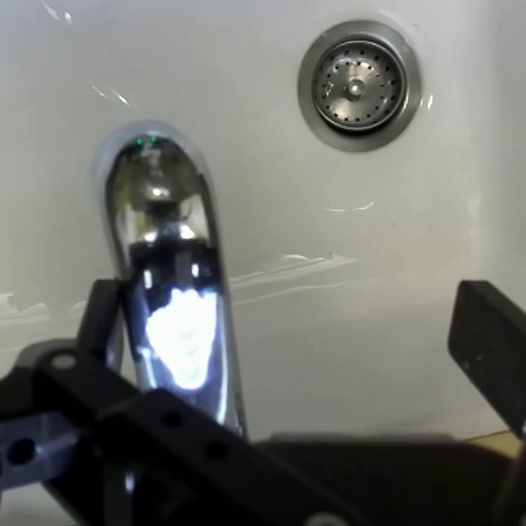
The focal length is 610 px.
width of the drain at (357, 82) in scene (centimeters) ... 11
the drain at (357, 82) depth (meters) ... 0.52
